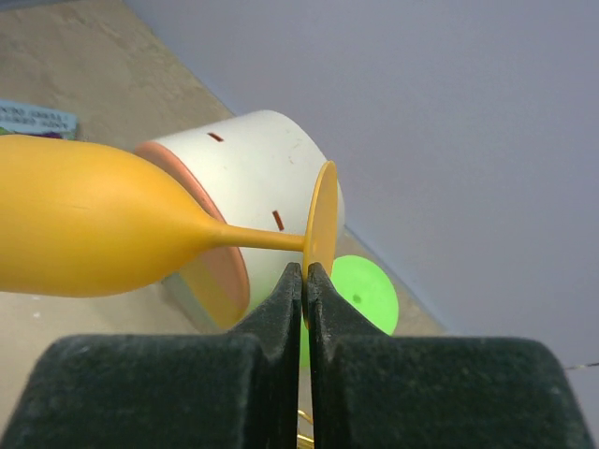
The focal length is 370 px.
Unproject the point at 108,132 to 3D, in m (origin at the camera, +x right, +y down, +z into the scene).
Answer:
(-0.331, -0.163, 0.610)

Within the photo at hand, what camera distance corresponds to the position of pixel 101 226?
153 millimetres

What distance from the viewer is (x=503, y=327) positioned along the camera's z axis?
2.250ft

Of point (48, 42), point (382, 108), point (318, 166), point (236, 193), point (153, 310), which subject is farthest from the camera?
point (48, 42)

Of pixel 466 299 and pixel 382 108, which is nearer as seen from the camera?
pixel 382 108

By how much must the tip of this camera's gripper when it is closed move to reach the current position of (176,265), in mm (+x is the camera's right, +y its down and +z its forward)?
(-60, 1, 24)

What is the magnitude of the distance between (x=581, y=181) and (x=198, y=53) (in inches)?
27.27

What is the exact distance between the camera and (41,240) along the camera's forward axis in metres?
0.150

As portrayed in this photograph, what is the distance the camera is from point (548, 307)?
611 millimetres

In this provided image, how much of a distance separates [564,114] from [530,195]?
4.80 inches

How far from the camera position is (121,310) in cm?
49.9

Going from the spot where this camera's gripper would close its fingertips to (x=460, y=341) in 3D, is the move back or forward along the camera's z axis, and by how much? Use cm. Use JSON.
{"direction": "back", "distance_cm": 11.7}

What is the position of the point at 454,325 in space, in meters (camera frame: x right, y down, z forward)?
(0.304, 0.195, 0.747)

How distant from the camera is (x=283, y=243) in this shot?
0.165 meters

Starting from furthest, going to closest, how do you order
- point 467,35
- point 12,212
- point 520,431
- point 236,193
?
point 467,35
point 236,193
point 12,212
point 520,431

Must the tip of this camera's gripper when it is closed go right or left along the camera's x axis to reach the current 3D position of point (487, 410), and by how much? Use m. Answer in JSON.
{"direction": "right", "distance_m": 0.016}

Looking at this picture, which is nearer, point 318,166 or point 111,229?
point 111,229

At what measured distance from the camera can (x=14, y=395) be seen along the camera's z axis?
413 mm

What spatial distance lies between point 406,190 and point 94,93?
57.1cm

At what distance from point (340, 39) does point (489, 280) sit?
476 mm

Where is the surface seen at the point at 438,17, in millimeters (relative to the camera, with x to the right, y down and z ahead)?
(172, -275, 470)

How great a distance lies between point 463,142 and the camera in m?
0.541

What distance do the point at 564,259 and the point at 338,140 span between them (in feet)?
1.338

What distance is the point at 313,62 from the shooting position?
23.72 inches

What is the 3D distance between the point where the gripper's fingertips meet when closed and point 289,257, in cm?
25.6

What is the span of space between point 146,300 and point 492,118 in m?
0.547

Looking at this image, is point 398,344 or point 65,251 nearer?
point 398,344
